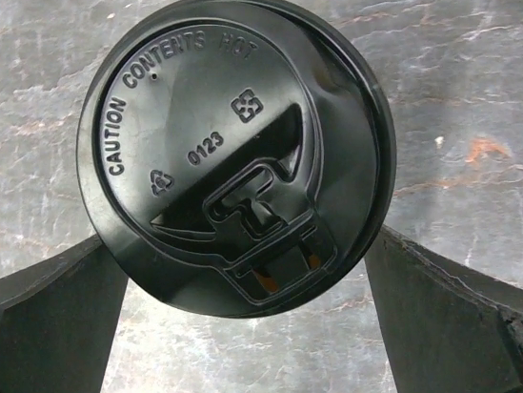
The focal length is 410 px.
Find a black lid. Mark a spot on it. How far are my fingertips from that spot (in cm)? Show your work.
Where the fingertips would meet: pixel (246, 232), depth ~ 15.0 cm
Black lid: pixel (236, 140), depth ~ 10.1 cm
Forward = object depth - fingertip depth = 10.1 - 15.0 = -4.9 cm
Right of the fingertips ~ -0.2 cm
Down from the fingertips ~ -2.8 cm
Total distance = sqrt(forward**2 + right**2 + down**2) = sqrt((-4.9)**2 + (-0.2)**2 + (-2.8)**2) = 5.6 cm
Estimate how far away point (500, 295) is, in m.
0.08
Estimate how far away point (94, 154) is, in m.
0.11
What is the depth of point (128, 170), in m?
0.11
